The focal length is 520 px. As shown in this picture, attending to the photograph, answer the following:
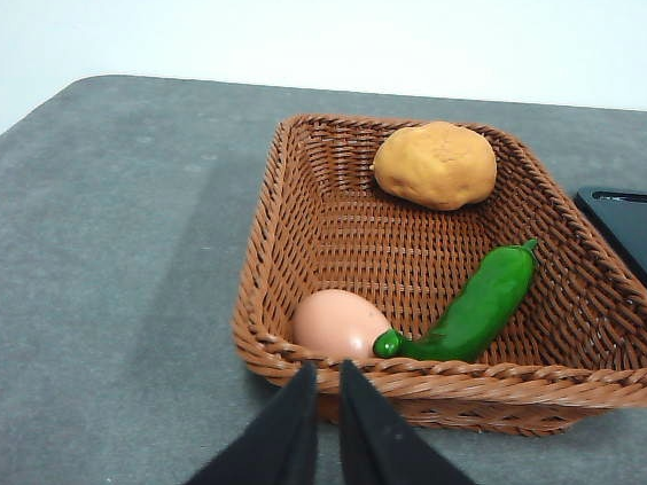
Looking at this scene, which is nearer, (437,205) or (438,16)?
(437,205)

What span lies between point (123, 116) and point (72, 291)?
31.5 centimetres

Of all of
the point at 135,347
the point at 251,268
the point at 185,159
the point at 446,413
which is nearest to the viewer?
the point at 446,413

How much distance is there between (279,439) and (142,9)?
0.70 metres

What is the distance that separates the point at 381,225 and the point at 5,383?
260 mm

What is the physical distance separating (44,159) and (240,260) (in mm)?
238

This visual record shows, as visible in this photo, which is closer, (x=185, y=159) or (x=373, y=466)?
(x=373, y=466)

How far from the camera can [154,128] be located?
55.6cm

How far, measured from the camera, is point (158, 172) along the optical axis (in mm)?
469

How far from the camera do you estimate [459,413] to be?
229 mm

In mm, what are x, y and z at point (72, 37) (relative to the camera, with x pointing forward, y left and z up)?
(675, 319, 261)

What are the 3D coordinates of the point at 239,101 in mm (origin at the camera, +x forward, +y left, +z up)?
(651, 104, 175)

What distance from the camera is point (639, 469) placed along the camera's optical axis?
0.24m

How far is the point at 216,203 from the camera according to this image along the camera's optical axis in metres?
0.43

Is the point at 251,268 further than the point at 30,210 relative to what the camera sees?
No

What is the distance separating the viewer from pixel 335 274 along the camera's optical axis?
34.2cm

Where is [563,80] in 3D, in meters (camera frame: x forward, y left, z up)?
(0.728, -0.334, 0.225)

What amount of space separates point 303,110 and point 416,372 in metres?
0.49

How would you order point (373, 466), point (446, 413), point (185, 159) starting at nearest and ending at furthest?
point (373, 466) < point (446, 413) < point (185, 159)

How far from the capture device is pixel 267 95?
0.68 m

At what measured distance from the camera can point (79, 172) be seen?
458mm

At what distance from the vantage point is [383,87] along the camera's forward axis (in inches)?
28.67

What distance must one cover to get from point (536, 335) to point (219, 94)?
509 millimetres
